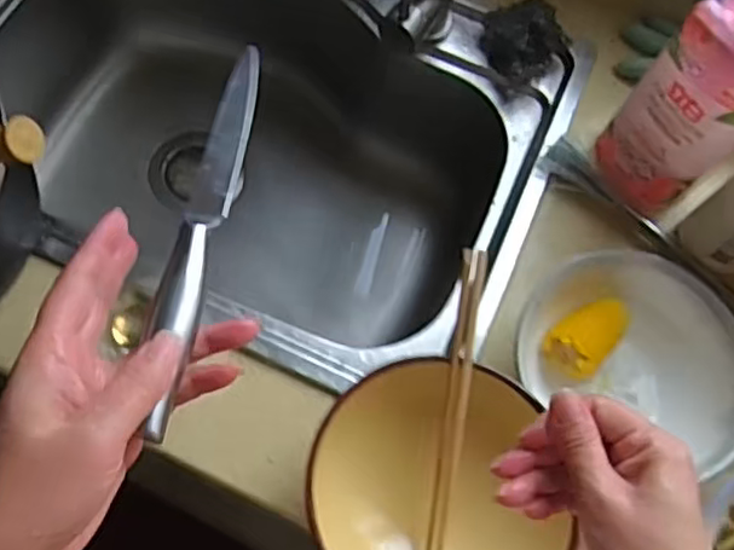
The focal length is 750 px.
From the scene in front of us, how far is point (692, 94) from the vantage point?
1.848ft

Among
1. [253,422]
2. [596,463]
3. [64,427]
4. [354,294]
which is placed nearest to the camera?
[64,427]

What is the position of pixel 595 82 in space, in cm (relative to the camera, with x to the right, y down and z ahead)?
(21.3, -18.0, 71.2)

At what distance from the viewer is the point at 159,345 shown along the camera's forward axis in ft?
1.075

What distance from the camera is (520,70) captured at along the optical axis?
701 mm

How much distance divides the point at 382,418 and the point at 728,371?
26.5 cm

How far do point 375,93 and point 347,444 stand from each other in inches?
18.56

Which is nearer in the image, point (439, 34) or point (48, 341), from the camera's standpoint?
point (48, 341)

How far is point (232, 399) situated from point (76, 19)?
0.469 meters

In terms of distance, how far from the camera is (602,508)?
0.370m

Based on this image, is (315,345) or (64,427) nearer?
(64,427)

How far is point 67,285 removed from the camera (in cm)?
31.8

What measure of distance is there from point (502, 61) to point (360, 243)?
0.248 meters

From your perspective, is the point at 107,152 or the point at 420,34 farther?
the point at 107,152

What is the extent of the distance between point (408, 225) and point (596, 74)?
24.6 centimetres

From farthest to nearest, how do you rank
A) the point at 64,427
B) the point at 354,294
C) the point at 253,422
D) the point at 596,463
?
1. the point at 354,294
2. the point at 253,422
3. the point at 596,463
4. the point at 64,427

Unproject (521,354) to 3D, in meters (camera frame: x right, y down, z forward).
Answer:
(0.112, 0.058, 0.555)

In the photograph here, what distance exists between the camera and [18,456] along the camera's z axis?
27.7 cm

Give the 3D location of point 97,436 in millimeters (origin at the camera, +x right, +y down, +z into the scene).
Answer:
(-104, 63, 285)

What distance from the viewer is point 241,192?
0.849 metres

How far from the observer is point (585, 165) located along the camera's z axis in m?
0.662

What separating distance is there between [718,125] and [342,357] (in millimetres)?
333

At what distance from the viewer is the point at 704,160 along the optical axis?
59.7 cm
